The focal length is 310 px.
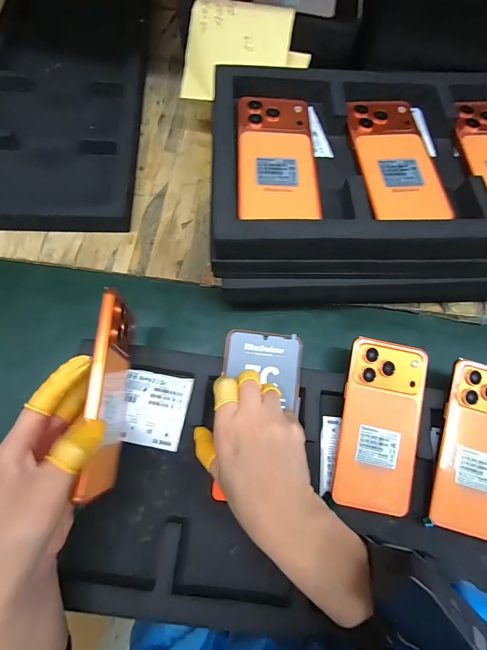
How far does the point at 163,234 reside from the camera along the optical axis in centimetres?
39.7

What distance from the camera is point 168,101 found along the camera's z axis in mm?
487

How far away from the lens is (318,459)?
0.320 m

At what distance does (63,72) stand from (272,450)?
62.8 cm

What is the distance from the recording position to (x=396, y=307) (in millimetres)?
393

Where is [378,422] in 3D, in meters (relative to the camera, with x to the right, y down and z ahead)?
(0.136, 0.098, 0.316)

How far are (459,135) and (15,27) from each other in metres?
0.676

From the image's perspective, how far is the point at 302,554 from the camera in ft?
0.682

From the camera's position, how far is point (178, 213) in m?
0.412

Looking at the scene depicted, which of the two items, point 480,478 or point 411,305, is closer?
point 480,478

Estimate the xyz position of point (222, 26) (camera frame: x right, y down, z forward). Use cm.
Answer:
(-2.6, -35.7, 37.4)

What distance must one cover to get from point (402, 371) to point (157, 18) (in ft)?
2.292

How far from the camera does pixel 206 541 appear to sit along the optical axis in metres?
0.286

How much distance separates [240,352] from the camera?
30.9 cm

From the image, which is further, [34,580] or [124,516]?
[124,516]

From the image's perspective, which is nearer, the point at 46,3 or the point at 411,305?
the point at 411,305

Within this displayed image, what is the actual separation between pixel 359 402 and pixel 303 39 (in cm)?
46.6

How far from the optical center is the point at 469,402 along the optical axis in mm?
321

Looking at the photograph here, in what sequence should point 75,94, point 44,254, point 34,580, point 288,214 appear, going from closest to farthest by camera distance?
point 34,580 < point 288,214 < point 44,254 < point 75,94

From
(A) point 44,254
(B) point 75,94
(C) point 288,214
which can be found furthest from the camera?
(B) point 75,94

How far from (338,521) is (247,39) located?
507 mm

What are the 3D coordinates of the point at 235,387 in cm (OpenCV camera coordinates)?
(-0.7, 5.2, 26.2)

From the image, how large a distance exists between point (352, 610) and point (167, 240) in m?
0.384
